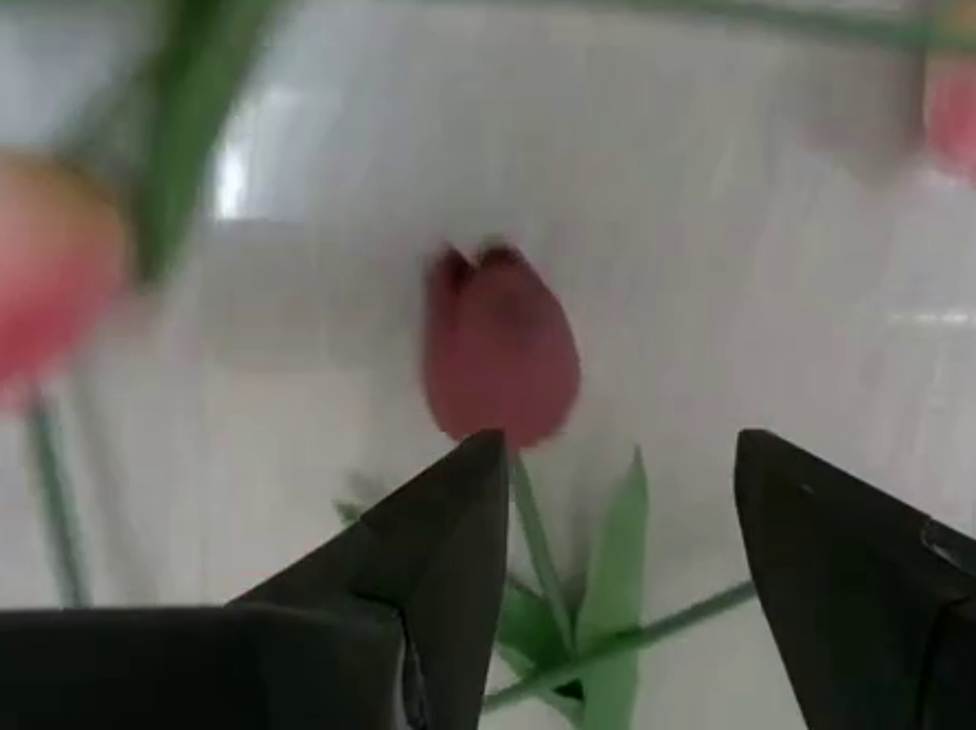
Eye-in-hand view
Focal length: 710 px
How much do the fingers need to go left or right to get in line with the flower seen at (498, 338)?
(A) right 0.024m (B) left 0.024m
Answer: (B)
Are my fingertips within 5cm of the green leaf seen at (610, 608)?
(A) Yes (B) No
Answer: (B)
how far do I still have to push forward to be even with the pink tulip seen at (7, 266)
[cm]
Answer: 1.5cm
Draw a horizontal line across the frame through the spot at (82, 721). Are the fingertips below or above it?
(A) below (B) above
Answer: (B)
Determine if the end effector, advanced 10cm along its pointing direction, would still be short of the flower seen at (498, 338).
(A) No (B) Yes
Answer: (A)
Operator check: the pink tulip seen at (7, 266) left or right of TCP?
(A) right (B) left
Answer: (B)
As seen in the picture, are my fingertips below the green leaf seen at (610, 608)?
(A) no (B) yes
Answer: (A)
